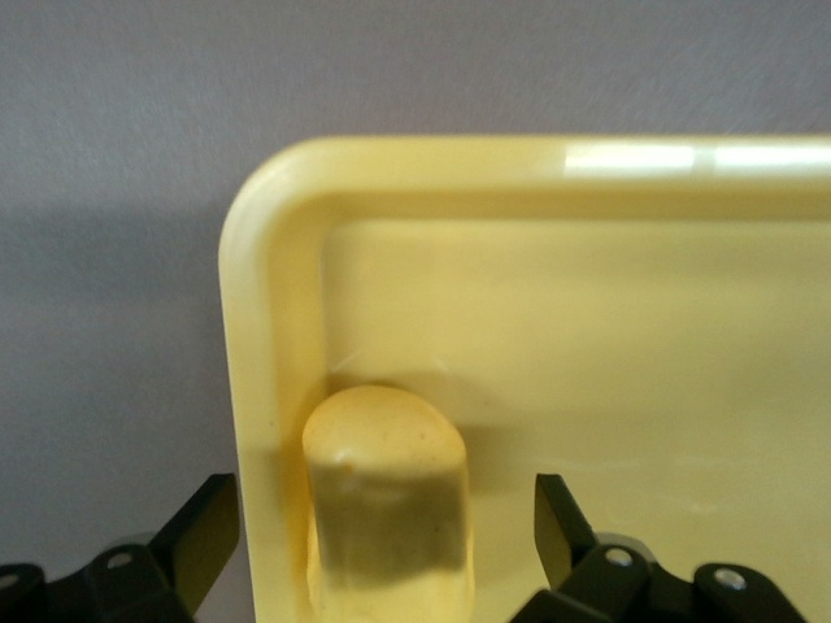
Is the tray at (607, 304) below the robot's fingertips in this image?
No.
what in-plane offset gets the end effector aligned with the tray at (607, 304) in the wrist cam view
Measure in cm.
Right: 7.4 cm, up: 6.6 cm.
